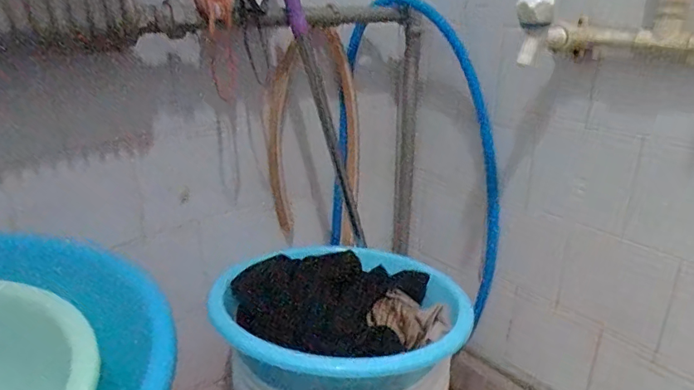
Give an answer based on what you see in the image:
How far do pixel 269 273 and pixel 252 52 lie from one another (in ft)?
1.035

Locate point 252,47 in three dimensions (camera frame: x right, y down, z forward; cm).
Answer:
(-13.1, -20.5, 68.2)

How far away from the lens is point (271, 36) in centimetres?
71.2

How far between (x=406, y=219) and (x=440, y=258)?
0.359ft

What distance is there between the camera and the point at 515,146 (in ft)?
2.543

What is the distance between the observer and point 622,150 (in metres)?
0.658

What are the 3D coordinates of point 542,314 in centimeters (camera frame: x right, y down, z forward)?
(32.9, 20.1, 82.4)

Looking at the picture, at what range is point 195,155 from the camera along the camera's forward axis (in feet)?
2.460

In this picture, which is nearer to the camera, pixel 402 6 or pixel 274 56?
pixel 274 56

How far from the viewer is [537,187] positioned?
770 millimetres

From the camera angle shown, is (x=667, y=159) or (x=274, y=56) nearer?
(x=667, y=159)

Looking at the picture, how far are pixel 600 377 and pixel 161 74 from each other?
31.04 inches

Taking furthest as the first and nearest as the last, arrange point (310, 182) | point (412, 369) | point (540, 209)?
point (310, 182) → point (540, 209) → point (412, 369)

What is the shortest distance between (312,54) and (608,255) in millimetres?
531

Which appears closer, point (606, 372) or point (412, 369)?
point (412, 369)

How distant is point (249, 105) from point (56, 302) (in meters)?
0.370

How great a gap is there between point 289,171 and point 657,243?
0.554 meters

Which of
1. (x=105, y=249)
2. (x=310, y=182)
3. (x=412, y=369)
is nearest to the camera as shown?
(x=412, y=369)

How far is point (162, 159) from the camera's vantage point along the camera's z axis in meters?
0.715

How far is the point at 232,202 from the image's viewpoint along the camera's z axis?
814 millimetres

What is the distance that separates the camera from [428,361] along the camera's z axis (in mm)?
572

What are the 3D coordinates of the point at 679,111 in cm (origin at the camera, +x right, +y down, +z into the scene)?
(39.9, -10.0, 58.6)

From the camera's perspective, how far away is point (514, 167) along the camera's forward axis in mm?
787
